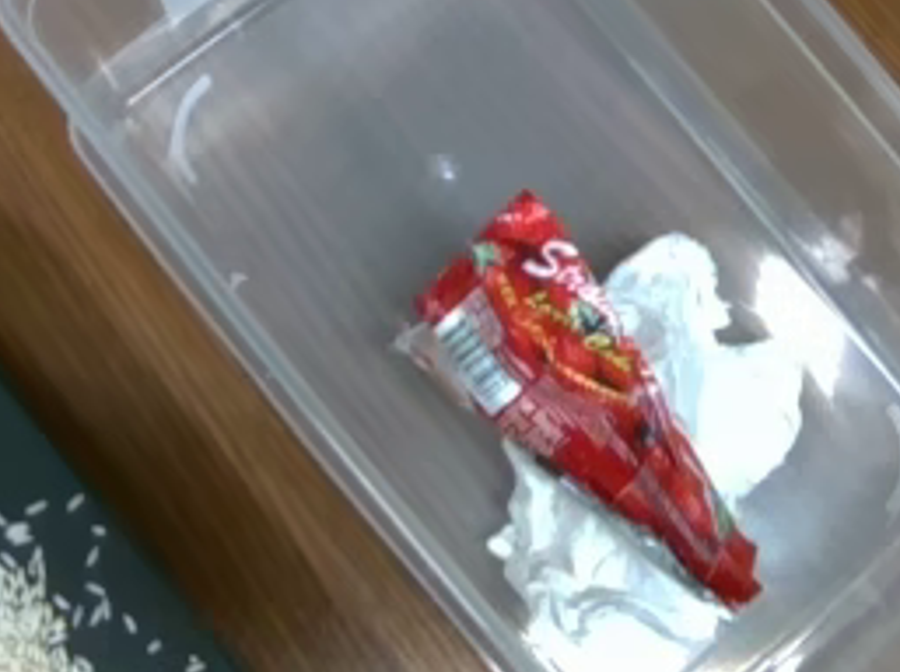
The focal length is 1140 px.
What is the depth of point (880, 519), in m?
0.414
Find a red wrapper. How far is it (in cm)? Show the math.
Pixel: (530, 351)
Endpoints: (460, 258), (755, 553)
Span in the image = sqrt((755 - 460)^2 + (553 - 258)^2) = 417 px
Real span: about 12.4 cm
Depth = focal length * real span / span in the image = 1140 * 12.4 / 417 = 33.9 cm
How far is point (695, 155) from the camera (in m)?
0.424
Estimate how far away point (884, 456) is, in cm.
41.7
